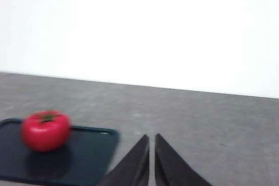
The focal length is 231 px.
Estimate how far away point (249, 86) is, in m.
0.752
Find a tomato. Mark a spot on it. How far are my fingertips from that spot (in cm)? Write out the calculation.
Where the fingertips would meet: at (152, 142), depth ≈ 12.3 cm
Tomato: at (45, 129), depth ≈ 40.7 cm
Forward = object depth - fingertip depth = 40.7 - 12.3 = 28.4 cm
Right of the fingertips ≈ -18.5 cm
Down from the fingertips ≈ 4.6 cm
Distance = √(forward² + right² + down²) = √(28.4² + (-18.5)² + 4.6²) = 34.2 cm
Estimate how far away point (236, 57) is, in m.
0.718
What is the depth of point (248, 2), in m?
0.654
